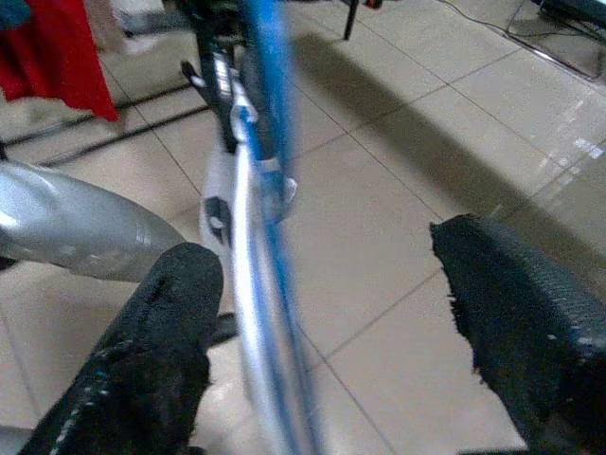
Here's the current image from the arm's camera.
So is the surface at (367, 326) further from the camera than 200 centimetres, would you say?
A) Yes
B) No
B) No

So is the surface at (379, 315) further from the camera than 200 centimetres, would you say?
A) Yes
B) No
B) No

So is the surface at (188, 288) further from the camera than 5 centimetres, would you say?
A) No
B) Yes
B) Yes

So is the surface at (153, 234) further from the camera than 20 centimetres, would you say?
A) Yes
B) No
A) Yes

